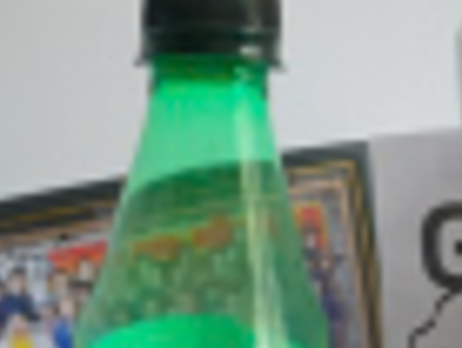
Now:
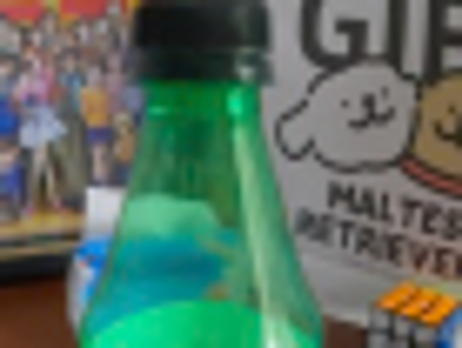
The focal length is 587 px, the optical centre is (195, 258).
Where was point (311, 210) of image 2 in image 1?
out of view
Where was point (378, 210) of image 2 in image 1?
out of view
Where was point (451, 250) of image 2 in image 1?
out of view
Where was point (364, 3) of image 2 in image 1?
out of view
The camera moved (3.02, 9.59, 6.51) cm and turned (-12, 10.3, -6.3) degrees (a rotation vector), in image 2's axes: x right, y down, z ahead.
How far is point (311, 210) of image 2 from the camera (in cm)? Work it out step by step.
Same point in image 1: out of view, so can't triangulate
Estimated depth ≈ 50.2 cm
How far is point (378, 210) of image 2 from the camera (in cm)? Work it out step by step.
Same point in image 1: out of view, so can't triangulate
Estimated depth ≈ 46.1 cm
